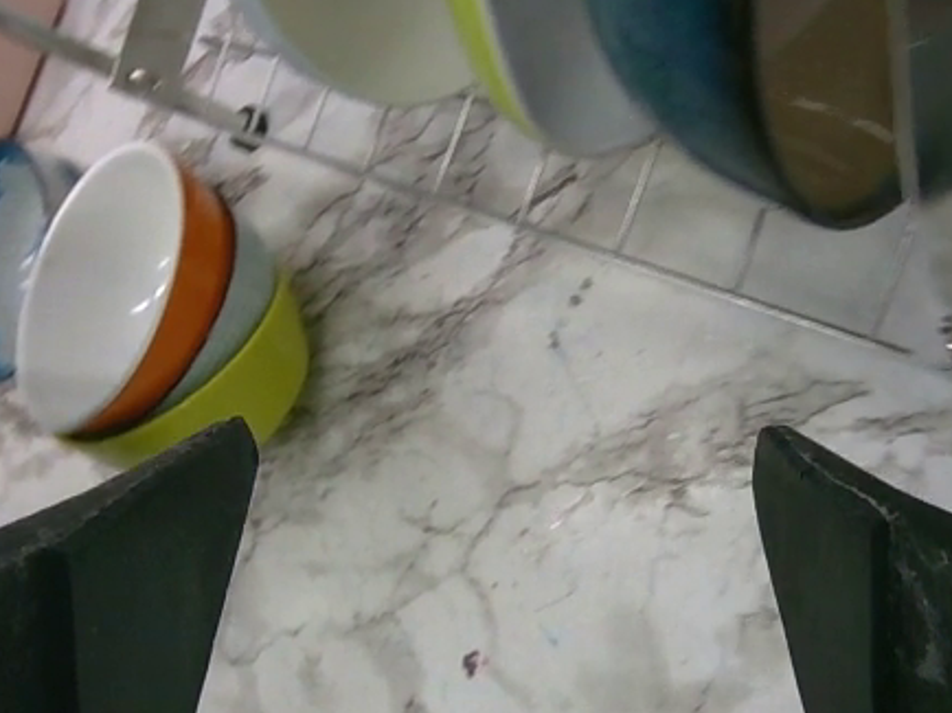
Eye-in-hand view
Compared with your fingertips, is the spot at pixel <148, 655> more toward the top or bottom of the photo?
bottom
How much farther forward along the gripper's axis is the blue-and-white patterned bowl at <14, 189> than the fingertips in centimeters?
26.4 cm
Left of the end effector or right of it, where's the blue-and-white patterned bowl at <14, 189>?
left
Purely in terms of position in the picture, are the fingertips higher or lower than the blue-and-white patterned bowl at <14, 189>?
lower
